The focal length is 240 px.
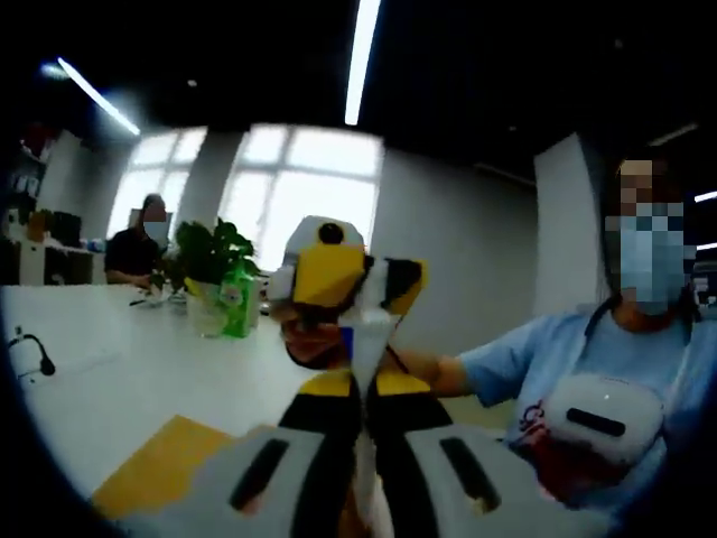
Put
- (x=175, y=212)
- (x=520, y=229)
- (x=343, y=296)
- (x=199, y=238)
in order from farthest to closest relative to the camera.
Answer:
(x=520, y=229) > (x=175, y=212) > (x=199, y=238) > (x=343, y=296)

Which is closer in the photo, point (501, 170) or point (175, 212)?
point (175, 212)

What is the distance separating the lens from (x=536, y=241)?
2677mm

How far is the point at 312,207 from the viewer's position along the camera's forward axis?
7.980 feet

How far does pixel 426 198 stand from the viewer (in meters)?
2.544

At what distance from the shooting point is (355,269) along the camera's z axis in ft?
0.267

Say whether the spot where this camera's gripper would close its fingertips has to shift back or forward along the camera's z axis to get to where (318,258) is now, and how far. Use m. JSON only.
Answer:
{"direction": "back", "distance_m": 0.027}

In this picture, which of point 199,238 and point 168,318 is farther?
point 199,238

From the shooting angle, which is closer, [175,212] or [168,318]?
[168,318]

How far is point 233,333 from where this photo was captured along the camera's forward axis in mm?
578

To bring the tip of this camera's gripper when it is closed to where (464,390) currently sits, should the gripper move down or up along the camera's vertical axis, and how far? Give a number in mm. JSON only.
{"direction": "down", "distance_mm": 177}

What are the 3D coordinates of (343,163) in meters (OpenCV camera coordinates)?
(-0.249, -1.192, 2.498)

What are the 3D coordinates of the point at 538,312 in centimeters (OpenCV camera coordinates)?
(194.3, 50.6, 206.8)

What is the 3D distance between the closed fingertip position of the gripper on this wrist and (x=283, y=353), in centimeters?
51.1

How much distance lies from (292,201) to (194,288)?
198.8cm

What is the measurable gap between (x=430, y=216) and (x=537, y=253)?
5.752ft

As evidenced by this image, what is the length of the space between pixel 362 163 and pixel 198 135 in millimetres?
2368

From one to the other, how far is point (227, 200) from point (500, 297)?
3496 mm

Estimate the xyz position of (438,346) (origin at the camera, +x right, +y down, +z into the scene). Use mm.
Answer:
(838, 910, 2473)

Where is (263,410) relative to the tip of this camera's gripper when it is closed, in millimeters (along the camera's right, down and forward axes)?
(-150, 166, 156)

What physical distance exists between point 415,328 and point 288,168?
2294mm

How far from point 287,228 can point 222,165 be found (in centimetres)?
122.6

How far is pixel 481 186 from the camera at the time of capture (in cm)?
263.6

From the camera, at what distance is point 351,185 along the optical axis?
2495 mm

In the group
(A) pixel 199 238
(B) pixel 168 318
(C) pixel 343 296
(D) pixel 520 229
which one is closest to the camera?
(C) pixel 343 296

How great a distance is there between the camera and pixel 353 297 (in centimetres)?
9.6

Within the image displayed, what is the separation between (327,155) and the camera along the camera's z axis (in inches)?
97.65
